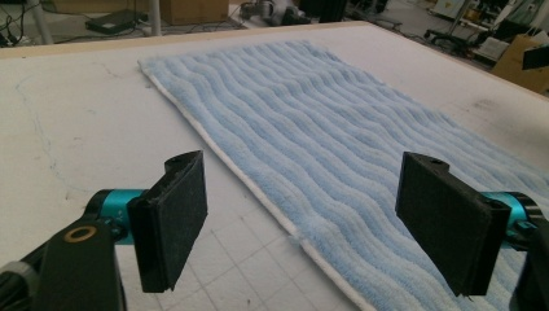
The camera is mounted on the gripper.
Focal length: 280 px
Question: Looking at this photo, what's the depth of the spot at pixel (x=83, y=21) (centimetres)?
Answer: 195.2 cm

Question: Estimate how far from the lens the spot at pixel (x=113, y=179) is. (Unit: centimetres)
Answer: 17.9 cm

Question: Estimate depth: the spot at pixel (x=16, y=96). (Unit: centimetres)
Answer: 22.4 cm

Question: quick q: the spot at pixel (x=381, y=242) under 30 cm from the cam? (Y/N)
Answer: Y

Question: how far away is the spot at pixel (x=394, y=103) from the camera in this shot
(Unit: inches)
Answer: 13.2 in

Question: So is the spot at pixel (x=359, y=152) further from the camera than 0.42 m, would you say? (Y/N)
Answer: N

